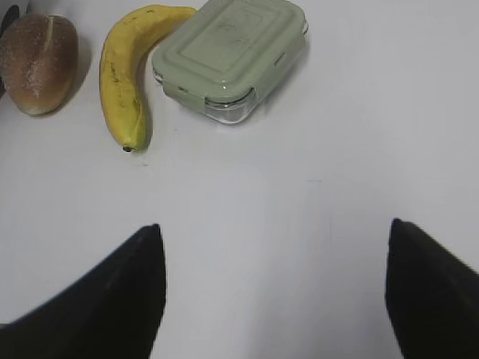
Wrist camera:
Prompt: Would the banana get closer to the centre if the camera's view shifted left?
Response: Yes.

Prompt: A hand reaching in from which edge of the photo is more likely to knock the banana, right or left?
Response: Left.

